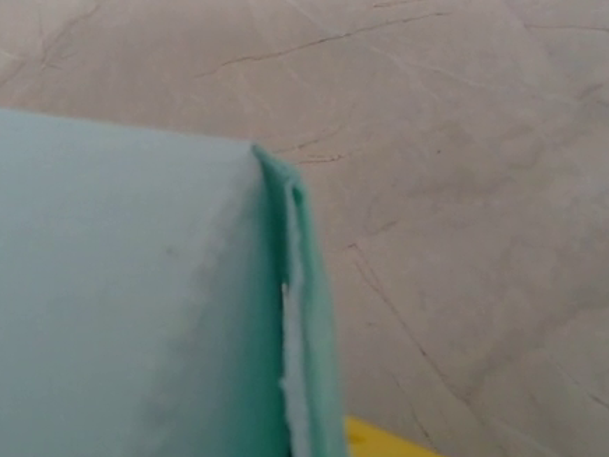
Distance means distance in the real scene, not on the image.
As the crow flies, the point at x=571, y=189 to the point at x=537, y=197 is 0.7 centimetres.
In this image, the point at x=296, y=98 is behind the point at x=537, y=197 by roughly 2.8 centimetres.
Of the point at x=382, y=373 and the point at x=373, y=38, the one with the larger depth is the point at x=373, y=38.
